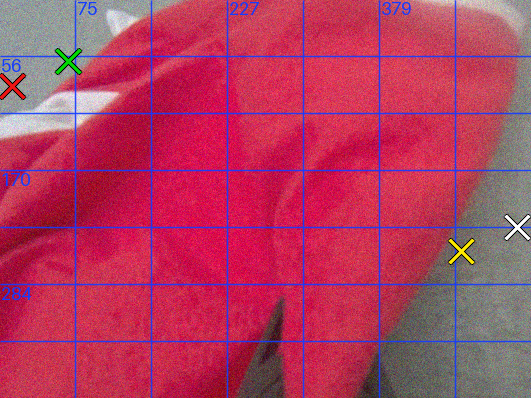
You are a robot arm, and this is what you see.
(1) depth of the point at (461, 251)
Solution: 9.6 cm
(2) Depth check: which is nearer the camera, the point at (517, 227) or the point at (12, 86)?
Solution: the point at (517, 227)
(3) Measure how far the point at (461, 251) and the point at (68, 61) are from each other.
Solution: 20.9 cm
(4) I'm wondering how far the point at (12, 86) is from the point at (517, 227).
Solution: 24.9 cm
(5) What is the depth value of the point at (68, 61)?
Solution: 22.0 cm
